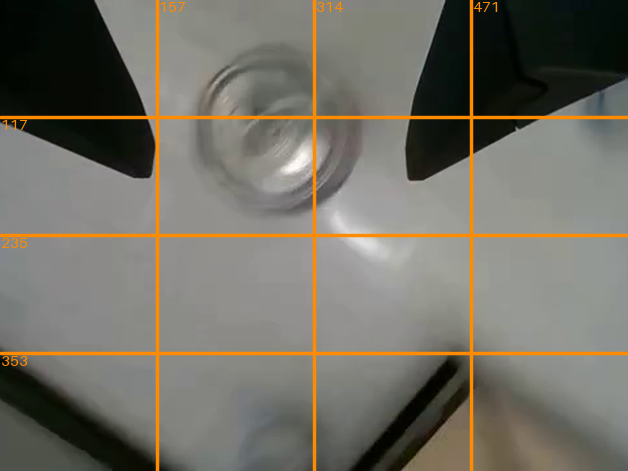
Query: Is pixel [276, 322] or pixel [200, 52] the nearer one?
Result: Pixel [200, 52].
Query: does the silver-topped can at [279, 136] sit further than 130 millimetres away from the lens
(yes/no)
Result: Yes.
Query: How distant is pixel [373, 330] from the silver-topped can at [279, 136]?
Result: 141 millimetres.
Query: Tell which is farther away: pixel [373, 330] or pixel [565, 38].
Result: Pixel [373, 330].
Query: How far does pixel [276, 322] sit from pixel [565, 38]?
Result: 256 millimetres.
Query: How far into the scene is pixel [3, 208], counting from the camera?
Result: 273 millimetres.
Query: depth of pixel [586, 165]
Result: 248 millimetres.
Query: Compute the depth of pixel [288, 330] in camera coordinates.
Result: 286 millimetres.
